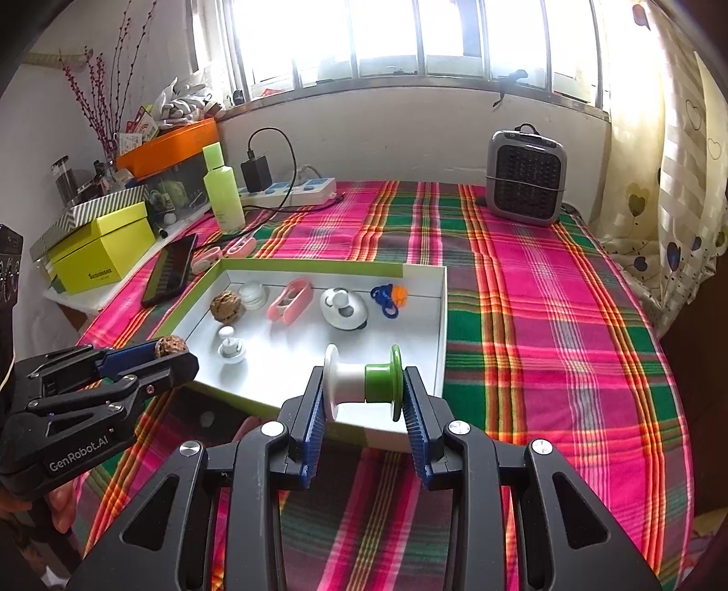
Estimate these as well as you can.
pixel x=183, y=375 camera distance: 13.5 cm
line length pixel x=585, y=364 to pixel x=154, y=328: 44.2 cm
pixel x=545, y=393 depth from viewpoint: 16.5 cm
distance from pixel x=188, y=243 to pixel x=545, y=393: 50.1 cm
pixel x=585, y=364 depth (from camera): 17.3 cm
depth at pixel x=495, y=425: 15.7 cm
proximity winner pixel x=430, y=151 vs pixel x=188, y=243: pixel x=188, y=243
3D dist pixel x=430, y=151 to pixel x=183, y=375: 58.8 cm
